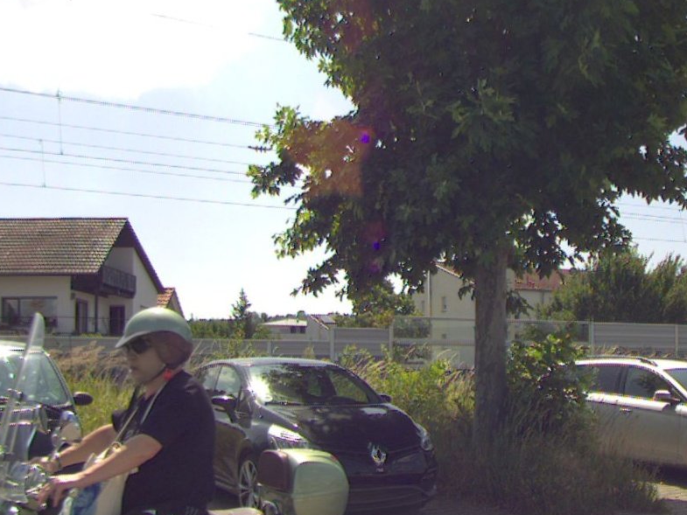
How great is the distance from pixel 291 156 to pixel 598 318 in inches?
1202

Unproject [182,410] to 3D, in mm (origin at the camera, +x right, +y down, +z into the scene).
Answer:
(-697, 644, 3750)

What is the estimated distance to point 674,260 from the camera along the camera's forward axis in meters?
49.1

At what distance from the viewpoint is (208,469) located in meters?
3.50

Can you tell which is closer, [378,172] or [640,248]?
[378,172]

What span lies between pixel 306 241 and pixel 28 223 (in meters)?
40.1

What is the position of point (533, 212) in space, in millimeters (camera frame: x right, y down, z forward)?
(2065, -460, 9329)

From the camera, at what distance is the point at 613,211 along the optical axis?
845 centimetres

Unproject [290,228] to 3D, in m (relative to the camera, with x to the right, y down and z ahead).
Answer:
(-0.66, -0.34, 11.01)

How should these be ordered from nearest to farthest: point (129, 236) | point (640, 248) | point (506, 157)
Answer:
point (506, 157), point (640, 248), point (129, 236)

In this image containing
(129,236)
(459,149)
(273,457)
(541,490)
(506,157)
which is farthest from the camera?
(129,236)

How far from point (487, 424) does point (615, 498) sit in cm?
177

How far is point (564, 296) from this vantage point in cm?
4644

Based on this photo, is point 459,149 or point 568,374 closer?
point 459,149

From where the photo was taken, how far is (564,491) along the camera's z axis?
7855mm

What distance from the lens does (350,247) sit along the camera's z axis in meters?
10.5

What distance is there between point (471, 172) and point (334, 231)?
9.84 ft

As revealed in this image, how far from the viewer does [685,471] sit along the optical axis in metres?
10.6

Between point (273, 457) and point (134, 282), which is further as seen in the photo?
point (134, 282)

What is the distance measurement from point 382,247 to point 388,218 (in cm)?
44

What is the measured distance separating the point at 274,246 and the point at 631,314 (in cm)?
3545

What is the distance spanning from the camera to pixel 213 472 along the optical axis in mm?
3423

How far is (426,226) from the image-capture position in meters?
8.85
